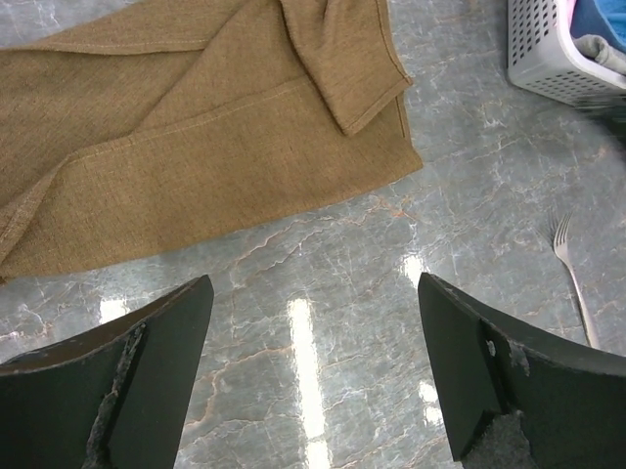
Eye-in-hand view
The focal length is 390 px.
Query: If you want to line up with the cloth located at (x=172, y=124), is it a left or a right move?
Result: Left.
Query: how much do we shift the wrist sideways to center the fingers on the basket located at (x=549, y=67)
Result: Should be 25.6 cm right.
